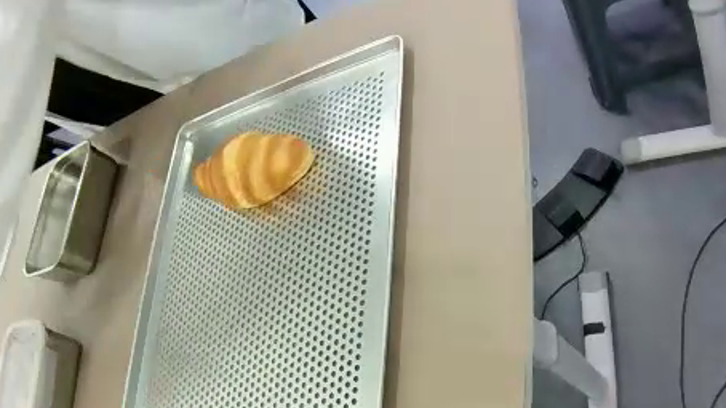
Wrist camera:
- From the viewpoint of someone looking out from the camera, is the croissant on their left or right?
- Left
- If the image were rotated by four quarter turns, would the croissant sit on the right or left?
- Left
